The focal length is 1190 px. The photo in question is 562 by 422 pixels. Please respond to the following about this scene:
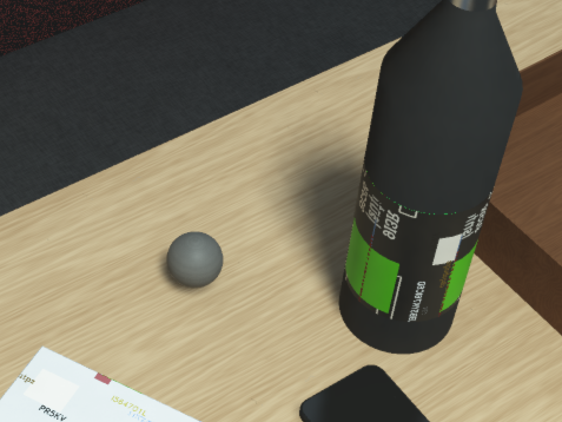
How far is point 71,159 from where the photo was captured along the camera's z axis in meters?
2.10

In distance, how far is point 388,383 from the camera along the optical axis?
85.4 cm

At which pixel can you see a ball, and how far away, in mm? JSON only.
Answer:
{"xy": [194, 259], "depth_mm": 879}

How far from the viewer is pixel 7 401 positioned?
610 millimetres

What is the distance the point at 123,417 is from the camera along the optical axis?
60.8 cm

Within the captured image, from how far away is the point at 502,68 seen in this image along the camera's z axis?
71.0 cm

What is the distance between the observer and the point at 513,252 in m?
0.91

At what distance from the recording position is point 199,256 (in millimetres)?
880

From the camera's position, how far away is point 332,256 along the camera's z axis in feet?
3.09

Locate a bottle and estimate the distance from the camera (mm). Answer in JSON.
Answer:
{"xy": [430, 165], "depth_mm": 737}

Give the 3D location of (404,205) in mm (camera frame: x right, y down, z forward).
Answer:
(79, -3, 769)
